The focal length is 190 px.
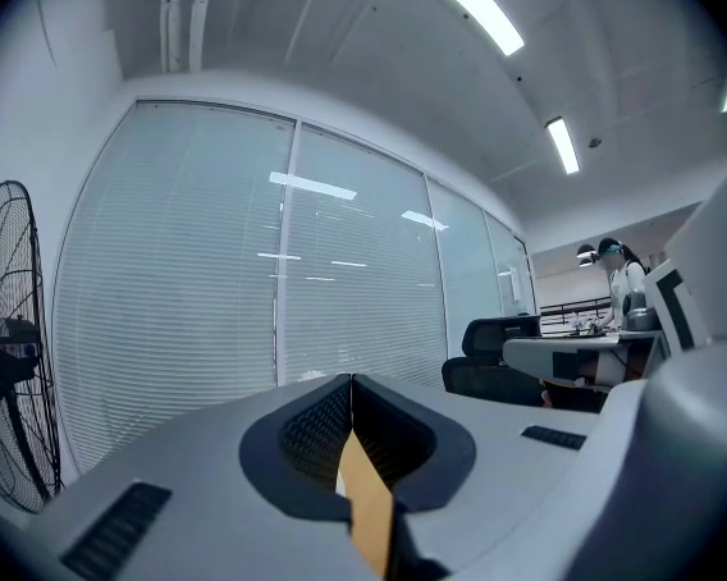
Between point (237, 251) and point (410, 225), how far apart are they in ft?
3.58

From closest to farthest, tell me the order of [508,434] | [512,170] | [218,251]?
1. [508,434]
2. [218,251]
3. [512,170]

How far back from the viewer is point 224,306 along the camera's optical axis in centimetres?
68.1

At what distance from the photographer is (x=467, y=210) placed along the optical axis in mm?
1892

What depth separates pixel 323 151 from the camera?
1.03 meters

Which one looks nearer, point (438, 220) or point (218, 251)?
point (218, 251)

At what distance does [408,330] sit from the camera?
3.776ft

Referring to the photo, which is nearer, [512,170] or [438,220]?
[438,220]

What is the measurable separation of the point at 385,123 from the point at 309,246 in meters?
1.49

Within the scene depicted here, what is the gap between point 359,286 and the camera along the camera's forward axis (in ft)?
3.33

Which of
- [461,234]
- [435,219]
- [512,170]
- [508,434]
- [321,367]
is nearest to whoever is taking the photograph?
[508,434]

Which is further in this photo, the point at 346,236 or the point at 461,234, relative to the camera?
the point at 461,234

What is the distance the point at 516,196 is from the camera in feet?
10.51

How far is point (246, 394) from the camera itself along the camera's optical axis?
66.7 centimetres

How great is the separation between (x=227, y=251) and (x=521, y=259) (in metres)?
3.94

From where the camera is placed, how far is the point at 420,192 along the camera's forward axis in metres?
1.46

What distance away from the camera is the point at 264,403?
0.07 meters

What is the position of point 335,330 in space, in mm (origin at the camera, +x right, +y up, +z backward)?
(-131, -194, -912)

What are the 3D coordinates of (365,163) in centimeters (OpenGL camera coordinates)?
(1.8, 89.4, -119.7)

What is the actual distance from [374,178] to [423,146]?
3.259 ft

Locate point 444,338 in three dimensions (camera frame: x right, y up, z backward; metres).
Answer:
(0.585, -0.350, -1.328)

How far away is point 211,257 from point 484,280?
2.18 m

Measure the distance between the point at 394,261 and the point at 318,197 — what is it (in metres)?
0.59
